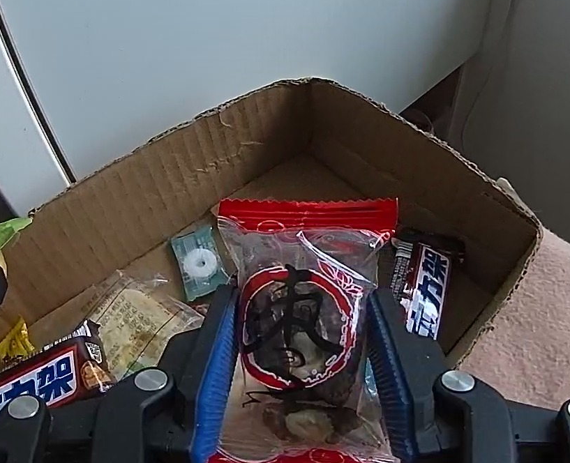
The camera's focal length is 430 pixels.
<question>what is distance of the spot at pixel column 344, row 167 to the camera</question>
<answer>Around 10.5 inches.</answer>
<question>what is distance of the spot at pixel column 218, row 425 to the camera</question>
<answer>Around 3.3 inches.</answer>
<question>what is distance of the spot at pixel column 205, row 167 to the camera</question>
<answer>Around 9.5 inches.</answer>
<question>what is distance of the spot at pixel column 146, row 427 to the camera</question>
<answer>Around 2.8 inches.</answer>
<question>what is distance of the spot at pixel column 120, row 129 to the camera</question>
<answer>Around 9.7 inches.</answer>
<question>what is distance of the spot at pixel column 549, row 432 to the camera</question>
<answer>Around 2.6 inches.</answer>
<question>What's the distance from my viewpoint to the spot at pixel column 309, row 307?</question>
<answer>Around 4.2 inches.</answer>
